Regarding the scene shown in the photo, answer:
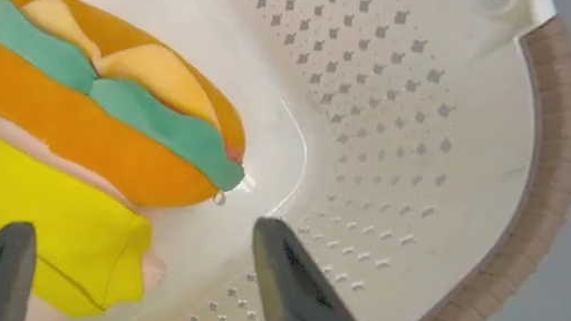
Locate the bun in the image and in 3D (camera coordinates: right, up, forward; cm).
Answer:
(97, 97), at (-7.4, 2.6, 20.8)

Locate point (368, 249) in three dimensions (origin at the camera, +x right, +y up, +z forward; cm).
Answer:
(3.3, -3.7, 23.6)

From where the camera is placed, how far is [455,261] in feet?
0.617

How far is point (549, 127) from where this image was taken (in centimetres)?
18.2

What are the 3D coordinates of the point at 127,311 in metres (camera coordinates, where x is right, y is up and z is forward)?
(-0.087, -0.085, 0.289)

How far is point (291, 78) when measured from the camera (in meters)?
0.311

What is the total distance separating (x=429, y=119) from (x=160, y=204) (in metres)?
0.116

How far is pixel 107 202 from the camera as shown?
0.724 ft

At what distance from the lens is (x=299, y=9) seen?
0.276 m

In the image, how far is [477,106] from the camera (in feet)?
0.678

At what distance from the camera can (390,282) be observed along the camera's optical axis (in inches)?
8.01

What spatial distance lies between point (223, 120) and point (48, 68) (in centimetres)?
7.6

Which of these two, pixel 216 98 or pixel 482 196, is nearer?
pixel 482 196

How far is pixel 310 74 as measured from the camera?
0.974ft

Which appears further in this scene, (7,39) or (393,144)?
(393,144)

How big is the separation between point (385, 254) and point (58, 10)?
16.2 cm

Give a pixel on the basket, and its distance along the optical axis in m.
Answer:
(554, 118), 0.180 m

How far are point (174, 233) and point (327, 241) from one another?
0.086 metres

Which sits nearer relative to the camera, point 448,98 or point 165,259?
point 448,98
